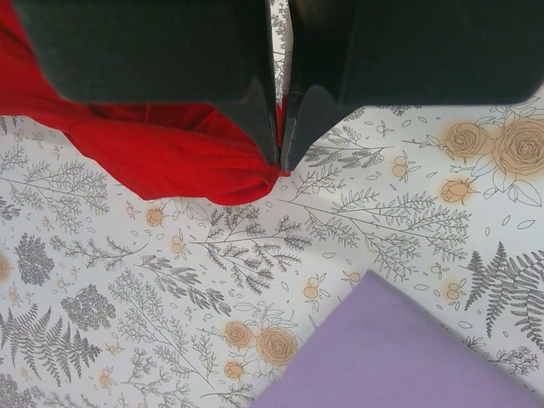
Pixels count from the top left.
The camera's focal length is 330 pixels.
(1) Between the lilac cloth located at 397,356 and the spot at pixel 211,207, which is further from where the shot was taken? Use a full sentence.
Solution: In terms of distance to the camera, between the spot at pixel 211,207 and the lilac cloth located at 397,356 the larger belongs to the spot at pixel 211,207.
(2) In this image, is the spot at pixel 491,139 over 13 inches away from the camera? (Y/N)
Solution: N
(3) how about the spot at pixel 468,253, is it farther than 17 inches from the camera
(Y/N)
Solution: N
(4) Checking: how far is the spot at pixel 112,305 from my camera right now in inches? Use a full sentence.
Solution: From the viewpoint of this photo, the spot at pixel 112,305 is 14.3 inches away.
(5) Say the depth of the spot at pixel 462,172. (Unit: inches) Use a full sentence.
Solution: In camera coordinates, the spot at pixel 462,172 has a depth of 10.1 inches.
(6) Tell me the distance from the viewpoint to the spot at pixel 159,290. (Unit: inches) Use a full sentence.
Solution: The distance between the lens and the spot at pixel 159,290 is 13.5 inches.
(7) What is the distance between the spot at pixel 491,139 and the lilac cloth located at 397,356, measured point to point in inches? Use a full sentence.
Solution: The 3D distance between the spot at pixel 491,139 and the lilac cloth located at 397,356 comes to 7.3 inches.
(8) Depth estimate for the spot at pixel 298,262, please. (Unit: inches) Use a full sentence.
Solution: From where the picture was taken, the spot at pixel 298,262 is about 11.8 inches away.
